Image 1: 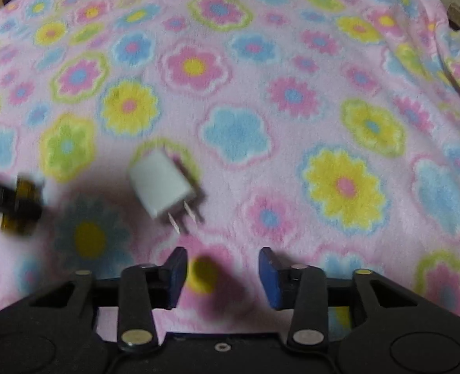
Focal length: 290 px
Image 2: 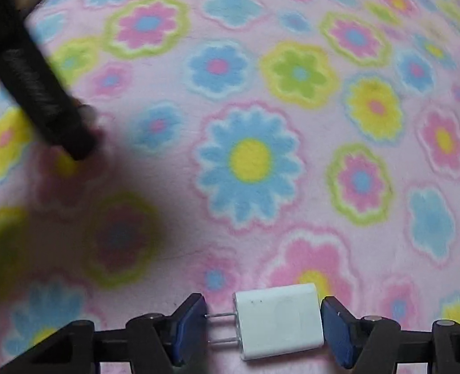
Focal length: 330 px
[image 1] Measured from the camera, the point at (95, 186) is 20 cm away.
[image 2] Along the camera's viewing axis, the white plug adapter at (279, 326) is 13 cm out.
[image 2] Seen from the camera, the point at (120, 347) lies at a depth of 9 cm.
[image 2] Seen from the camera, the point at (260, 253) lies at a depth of 17 cm.
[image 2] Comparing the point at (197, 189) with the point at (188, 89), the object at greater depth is the point at (188, 89).
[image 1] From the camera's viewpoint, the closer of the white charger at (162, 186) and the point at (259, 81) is the white charger at (162, 186).
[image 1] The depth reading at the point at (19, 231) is 19 cm.
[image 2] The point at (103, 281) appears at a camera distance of 16 cm.
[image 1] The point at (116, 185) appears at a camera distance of 20 cm.
